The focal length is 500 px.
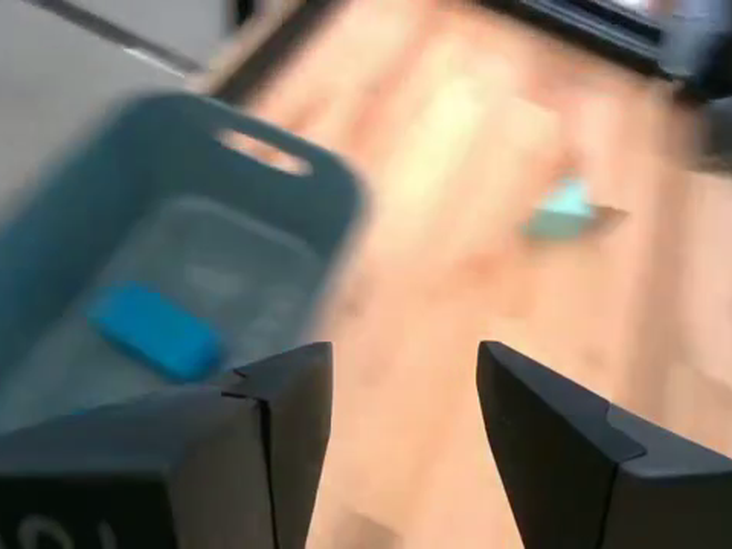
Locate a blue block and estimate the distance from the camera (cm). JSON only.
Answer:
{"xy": [154, 331], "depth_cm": 24.7}

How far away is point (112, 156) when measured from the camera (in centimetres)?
26.1

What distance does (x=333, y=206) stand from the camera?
28.0cm

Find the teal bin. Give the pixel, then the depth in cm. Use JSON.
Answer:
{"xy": [52, 290], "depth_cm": 25.7}

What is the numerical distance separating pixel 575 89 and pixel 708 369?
268 millimetres

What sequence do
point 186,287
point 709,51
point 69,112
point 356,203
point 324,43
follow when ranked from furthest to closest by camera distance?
point 69,112
point 709,51
point 324,43
point 186,287
point 356,203

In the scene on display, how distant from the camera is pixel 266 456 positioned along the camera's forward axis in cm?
6.0

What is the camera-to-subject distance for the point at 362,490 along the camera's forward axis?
259 millimetres

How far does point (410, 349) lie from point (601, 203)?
0.208 m

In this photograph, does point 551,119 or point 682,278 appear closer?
point 682,278

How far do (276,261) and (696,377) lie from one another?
287 millimetres

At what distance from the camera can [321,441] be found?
8.8 cm

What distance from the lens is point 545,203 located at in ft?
1.136

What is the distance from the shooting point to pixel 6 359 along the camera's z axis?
0.244 m

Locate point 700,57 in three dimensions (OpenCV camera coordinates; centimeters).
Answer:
(31.6, -20.5, 46.7)

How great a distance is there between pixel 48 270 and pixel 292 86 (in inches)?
9.19

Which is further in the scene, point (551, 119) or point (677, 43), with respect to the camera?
point (677, 43)

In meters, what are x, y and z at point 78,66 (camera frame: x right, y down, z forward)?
(-0.881, -0.637, 1.494)

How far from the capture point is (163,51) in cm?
158.5
